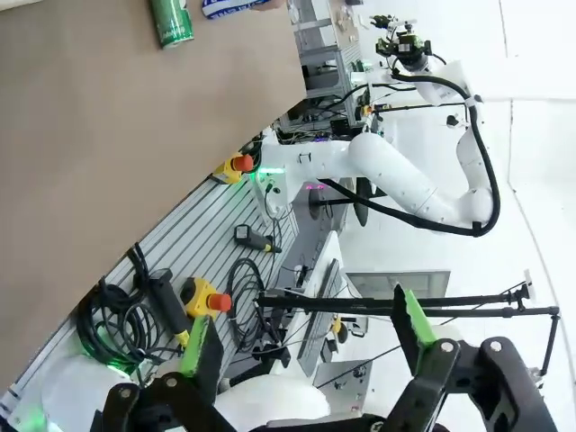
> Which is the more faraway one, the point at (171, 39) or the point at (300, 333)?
The point at (300, 333).
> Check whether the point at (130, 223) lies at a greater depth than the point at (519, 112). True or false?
False.
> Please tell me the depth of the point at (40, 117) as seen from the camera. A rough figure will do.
10 inches.
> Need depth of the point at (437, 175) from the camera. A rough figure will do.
149 inches.
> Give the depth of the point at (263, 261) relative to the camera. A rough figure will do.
39 inches.
